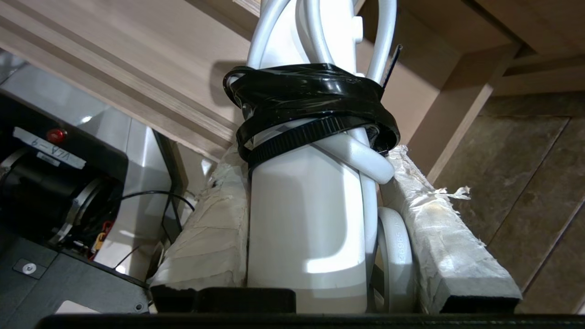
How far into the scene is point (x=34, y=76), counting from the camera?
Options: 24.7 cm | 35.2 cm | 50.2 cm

50.2 cm

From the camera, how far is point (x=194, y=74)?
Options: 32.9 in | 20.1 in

20.1 in

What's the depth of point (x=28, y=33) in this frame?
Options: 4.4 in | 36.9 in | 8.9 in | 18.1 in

18.1 in

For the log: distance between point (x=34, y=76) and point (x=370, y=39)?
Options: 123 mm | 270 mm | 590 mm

590 mm

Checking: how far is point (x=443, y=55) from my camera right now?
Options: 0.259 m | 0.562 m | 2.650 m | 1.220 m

0.562 m

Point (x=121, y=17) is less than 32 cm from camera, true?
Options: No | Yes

No

